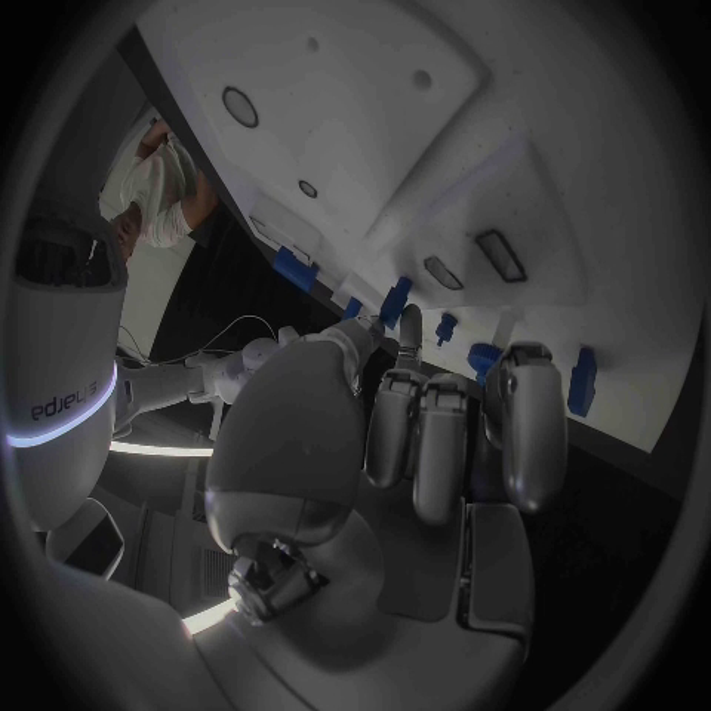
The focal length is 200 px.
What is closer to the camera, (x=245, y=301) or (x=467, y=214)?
(x=467, y=214)

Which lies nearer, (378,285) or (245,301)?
(378,285)

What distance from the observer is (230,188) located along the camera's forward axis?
0.17 m

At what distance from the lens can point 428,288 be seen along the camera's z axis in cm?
11.7

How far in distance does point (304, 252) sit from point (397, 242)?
95 millimetres

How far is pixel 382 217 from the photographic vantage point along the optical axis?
9.9 cm

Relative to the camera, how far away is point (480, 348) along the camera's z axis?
0.15m

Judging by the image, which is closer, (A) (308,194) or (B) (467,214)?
(B) (467,214)

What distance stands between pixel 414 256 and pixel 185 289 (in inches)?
54.71

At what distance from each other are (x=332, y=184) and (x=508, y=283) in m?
0.09

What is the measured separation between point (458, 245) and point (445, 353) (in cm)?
18.9

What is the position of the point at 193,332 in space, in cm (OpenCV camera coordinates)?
(-99.3, -12.0, 96.2)

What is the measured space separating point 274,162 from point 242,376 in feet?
1.14

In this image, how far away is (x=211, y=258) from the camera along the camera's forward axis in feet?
3.15

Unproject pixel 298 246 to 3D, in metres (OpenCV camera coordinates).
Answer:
(-0.052, -0.077, 0.160)

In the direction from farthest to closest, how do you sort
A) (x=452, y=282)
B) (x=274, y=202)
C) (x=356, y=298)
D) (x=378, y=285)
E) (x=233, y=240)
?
(x=233, y=240) → (x=356, y=298) → (x=378, y=285) → (x=274, y=202) → (x=452, y=282)

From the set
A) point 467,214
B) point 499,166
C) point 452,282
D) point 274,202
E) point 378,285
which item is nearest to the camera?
point 499,166

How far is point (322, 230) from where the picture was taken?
15.5cm

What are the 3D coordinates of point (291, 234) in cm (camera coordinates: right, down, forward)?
(-5.9, -8.5, 15.6)

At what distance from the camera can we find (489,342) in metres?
0.14

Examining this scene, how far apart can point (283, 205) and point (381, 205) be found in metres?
0.12

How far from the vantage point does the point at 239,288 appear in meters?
1.00

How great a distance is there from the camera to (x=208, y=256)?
0.95 meters
